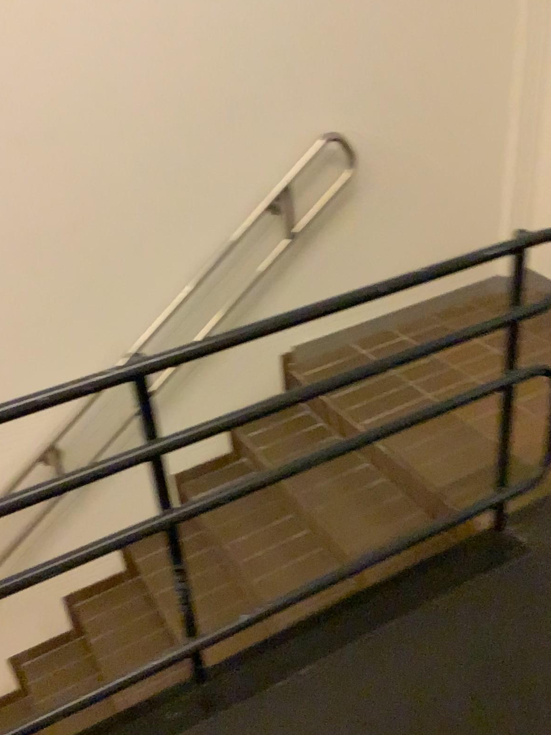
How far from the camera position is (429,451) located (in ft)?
8.31

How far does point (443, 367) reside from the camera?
2.82 meters

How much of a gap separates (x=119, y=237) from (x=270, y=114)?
2.24 ft

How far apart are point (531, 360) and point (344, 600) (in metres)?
1.43

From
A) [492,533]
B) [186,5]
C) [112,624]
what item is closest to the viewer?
[492,533]

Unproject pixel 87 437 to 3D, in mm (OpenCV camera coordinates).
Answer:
(-690, 260, 2727)

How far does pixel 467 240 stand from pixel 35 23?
76.7 inches

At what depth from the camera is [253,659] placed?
5.98ft

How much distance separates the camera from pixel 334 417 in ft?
9.19

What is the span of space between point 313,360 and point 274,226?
0.57 metres

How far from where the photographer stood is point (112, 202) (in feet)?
8.03

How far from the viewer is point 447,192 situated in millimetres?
3118

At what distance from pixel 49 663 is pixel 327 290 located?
1.89m

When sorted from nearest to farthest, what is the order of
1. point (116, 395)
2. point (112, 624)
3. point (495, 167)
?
point (116, 395) → point (112, 624) → point (495, 167)

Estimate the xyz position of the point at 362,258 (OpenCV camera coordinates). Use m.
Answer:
(0.35, -0.44, 3.03)

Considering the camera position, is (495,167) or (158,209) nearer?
(158,209)

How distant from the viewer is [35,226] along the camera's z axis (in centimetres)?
235

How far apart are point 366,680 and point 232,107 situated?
182cm

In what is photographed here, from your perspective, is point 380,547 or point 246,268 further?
point 246,268

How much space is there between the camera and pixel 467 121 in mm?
3020

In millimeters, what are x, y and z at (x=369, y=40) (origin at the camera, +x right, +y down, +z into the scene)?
(335, -1167, 2655)

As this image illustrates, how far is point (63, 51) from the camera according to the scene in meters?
2.18

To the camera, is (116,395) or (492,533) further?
(116,395)
